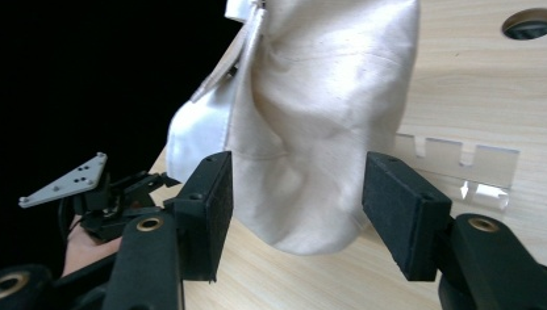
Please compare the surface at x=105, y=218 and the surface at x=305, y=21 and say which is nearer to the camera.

The surface at x=305, y=21

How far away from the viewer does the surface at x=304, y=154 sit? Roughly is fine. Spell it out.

Eighteen centimetres

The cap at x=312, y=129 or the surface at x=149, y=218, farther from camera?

The cap at x=312, y=129

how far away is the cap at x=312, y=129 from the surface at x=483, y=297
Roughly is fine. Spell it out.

Thirteen centimetres

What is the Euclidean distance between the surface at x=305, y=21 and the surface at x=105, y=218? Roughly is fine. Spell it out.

Thirty-two centimetres

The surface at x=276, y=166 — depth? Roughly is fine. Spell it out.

Eighteen centimetres

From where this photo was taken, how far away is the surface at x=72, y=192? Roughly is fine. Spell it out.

Thirty-three centimetres

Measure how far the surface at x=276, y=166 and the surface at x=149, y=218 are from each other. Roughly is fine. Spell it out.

Eleven centimetres

